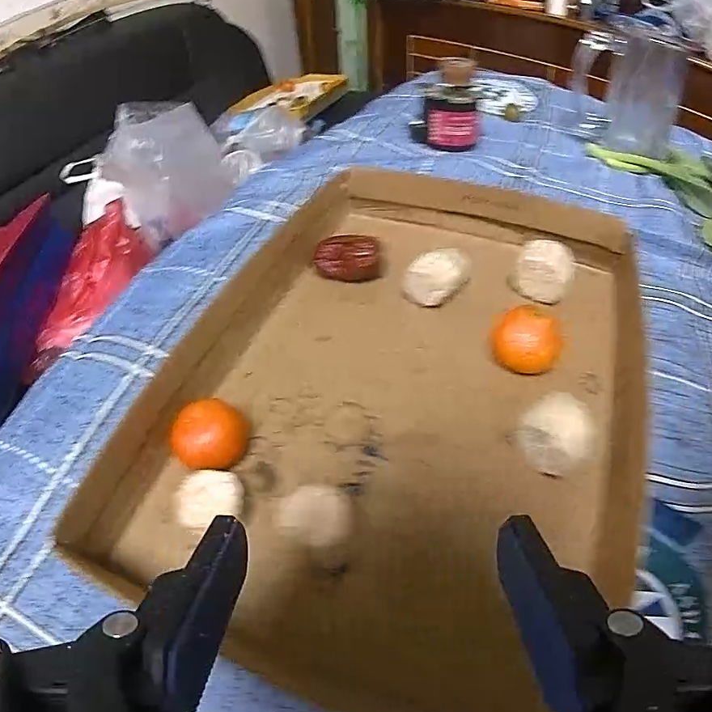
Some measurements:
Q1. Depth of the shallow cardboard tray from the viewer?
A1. 20.0 cm

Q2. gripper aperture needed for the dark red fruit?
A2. 2.9 cm

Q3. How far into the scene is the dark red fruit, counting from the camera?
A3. 28.0 cm

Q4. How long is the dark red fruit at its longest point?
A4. 4.2 cm

